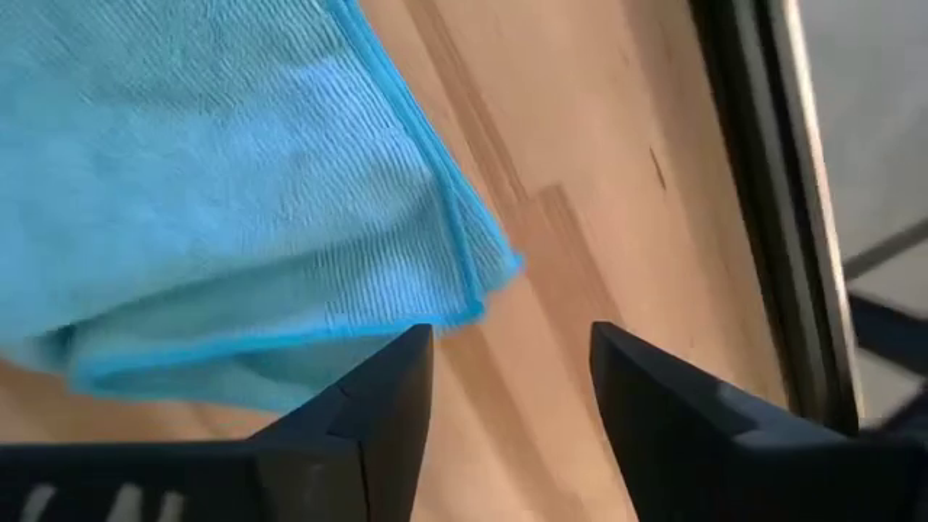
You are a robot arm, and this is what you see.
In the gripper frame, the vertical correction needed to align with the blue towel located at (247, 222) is 14 millimetres up.
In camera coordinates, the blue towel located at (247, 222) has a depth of 153 millimetres.
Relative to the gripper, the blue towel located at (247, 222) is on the left.
